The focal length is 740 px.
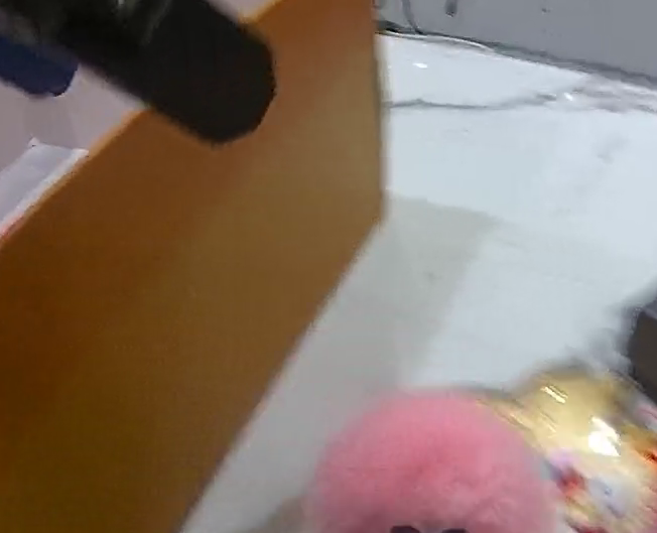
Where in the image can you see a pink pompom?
(429, 485)

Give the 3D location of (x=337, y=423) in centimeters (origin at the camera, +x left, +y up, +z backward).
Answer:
(-0.2, -5.1, -24.3)

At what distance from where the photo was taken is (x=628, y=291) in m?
0.273

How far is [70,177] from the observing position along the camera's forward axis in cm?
15.9

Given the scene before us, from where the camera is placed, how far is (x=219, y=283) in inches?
8.71

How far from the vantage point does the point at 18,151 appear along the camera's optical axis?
39.7cm

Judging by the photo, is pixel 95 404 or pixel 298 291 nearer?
pixel 95 404

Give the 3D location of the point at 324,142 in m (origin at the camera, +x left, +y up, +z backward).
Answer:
(0.002, 0.044, -0.264)

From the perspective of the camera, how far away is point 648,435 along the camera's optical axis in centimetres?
20.4

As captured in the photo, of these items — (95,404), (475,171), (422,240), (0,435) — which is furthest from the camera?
(475,171)

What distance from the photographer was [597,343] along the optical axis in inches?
10.03

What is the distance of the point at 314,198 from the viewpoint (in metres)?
0.266

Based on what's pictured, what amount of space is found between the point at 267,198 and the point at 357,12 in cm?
7.8

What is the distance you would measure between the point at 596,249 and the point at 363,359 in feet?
0.354

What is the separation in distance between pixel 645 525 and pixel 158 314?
14.5cm

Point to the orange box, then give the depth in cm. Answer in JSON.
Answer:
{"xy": [121, 335], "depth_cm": 18.5}

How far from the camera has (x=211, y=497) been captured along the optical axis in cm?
22.8

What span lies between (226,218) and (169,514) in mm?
89

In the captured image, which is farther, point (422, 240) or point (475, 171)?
point (475, 171)
